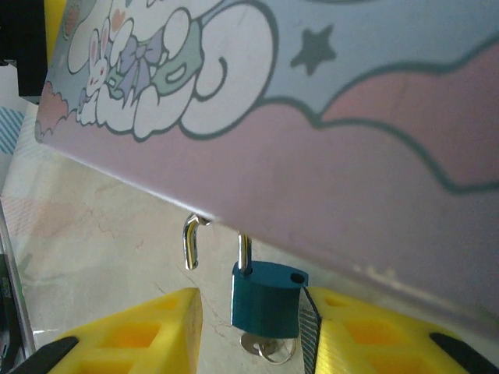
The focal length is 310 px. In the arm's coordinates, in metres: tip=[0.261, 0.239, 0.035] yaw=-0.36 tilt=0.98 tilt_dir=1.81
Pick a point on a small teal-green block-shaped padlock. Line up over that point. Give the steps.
Small teal-green block-shaped padlock: at (264, 300)
Spot straight below the gripper: (264, 302)
Offset right in the picture ≈ 0.000 m
Offset up in the picture ≈ 0.001 m
Picture right, in the arm's axes = (cos(yaw), sin(yaw)) = (cos(-0.36), sin(-0.36)) = (0.936, -0.352)
Picture up, in the arm's axes = (-sin(yaw), cos(yaw)) = (0.352, 0.936)
Move = offset right * picture right + offset up * picture up = 0.000 * (0.936, -0.352) + 0.001 * (0.352, 0.936) = (0.000, 0.001) m
Goal = tip + move = (0.261, 0.239) + (0.000, 0.001) = (0.261, 0.240) m
Distance to move = sqrt(0.000^2 + 0.001^2) = 0.001 m
Lined up already (within 0.02 m)? 0.001 < 0.02, so yes
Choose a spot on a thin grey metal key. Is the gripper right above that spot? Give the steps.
Thin grey metal key: at (264, 351)
Spot straight below the gripper: (264, 302)
Offset right in the picture ≈ -0.015 m
Offset up in the picture ≈ -0.019 m
Picture right, in the arm's axes = (cos(yaw), sin(yaw)) = (cos(-0.36), sin(-0.36)) = (0.936, -0.352)
Picture up, in the arm's axes = (-sin(yaw), cos(yaw)) = (0.352, 0.936)
Move = offset right * picture right + offset up * picture up = -0.015 * (0.936, -0.352) + (-0.019) * (0.352, 0.936) = (-0.021, -0.013) m
Goal = tip + move = (0.261, 0.239) + (-0.021, -0.013) = (0.240, 0.226) m
Distance to move = sqrt((-0.021)^2 + (-0.013)^2) = 0.025 m
Lined up (within 0.02 m)? 0.025 >= 0.02, so no
